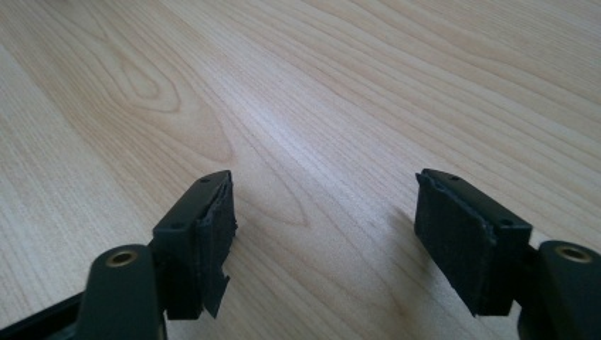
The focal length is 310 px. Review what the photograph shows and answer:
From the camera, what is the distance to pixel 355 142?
13.1 centimetres

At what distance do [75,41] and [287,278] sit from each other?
0.165m

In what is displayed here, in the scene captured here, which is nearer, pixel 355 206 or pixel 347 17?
pixel 355 206

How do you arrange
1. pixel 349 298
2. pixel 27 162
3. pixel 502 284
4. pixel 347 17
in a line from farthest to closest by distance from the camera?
pixel 347 17 > pixel 27 162 > pixel 349 298 > pixel 502 284

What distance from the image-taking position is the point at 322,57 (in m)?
0.157

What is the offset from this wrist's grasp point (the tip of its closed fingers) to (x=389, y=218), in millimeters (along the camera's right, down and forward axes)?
(24, 12, 2)

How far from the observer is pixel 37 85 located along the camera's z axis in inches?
5.71

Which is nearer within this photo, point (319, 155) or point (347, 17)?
point (319, 155)

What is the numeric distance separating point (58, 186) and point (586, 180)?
0.208 meters

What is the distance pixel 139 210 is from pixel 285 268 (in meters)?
0.059

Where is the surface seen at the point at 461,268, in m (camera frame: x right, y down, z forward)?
(0.038, 0.023, 0.073)

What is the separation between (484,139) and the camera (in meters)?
0.132

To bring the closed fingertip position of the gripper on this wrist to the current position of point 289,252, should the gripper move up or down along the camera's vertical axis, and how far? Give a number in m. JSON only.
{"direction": "down", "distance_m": 0.022}

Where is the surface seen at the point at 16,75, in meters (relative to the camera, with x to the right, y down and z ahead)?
(-0.137, -0.045, 0.148)

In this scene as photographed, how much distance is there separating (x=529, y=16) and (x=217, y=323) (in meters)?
0.222

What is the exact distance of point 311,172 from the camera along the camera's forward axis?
12.4 cm

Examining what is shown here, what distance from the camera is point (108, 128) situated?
0.133 meters

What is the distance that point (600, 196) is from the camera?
0.119 metres

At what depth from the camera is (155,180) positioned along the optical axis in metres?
0.121

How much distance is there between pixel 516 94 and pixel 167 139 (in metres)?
0.161

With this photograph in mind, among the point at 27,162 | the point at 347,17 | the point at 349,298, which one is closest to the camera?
the point at 349,298

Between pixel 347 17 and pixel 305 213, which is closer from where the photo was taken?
pixel 305 213

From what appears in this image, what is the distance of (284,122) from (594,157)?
131 millimetres

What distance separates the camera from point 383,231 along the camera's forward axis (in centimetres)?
11.2

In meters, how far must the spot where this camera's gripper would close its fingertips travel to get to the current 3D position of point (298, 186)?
0.012

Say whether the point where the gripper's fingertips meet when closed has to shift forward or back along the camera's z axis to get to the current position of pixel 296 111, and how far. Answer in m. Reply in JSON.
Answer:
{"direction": "forward", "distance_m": 0.027}

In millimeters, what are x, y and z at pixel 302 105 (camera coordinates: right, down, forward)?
(1, -29, 141)
